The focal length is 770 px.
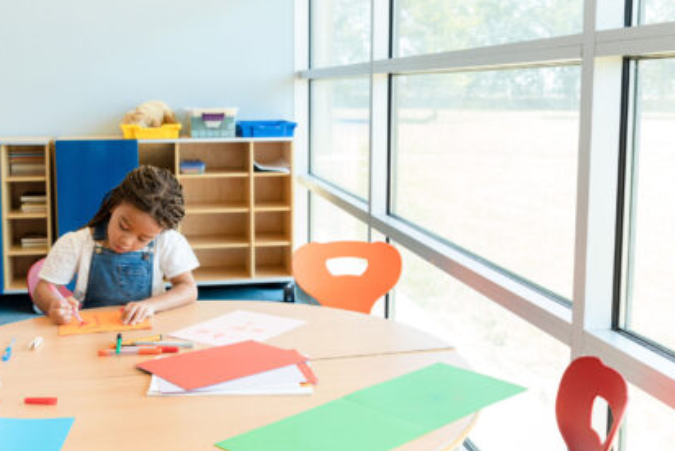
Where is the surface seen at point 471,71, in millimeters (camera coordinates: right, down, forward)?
(481, -557, 2780)

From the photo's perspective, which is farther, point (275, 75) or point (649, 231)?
point (275, 75)

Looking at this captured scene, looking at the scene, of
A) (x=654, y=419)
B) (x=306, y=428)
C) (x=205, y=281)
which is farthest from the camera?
(x=205, y=281)

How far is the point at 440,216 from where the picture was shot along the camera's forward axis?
3.16 m

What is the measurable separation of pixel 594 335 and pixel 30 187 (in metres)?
4.17

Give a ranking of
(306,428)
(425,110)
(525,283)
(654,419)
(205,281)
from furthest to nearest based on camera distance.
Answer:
(205,281)
(425,110)
(525,283)
(654,419)
(306,428)

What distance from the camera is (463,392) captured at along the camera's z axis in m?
1.71

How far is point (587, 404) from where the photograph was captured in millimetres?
1554

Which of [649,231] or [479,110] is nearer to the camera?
[649,231]

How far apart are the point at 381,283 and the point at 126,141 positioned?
99.0 inches

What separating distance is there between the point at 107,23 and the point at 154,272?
123 inches

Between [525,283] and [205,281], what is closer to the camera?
[525,283]

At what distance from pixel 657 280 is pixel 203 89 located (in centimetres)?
408

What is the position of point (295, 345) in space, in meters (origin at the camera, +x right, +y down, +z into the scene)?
(-0.11, 0.31, 2.01)

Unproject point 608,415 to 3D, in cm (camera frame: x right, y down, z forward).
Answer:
(66, 46, 196)

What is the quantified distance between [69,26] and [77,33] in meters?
0.07

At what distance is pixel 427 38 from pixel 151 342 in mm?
1889

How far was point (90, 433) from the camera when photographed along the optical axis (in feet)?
4.86

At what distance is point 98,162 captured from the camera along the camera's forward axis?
478cm

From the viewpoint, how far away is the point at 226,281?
5.14m

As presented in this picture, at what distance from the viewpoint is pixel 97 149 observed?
4761 millimetres

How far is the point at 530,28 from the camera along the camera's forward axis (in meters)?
2.37

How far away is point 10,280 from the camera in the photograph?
4908 mm
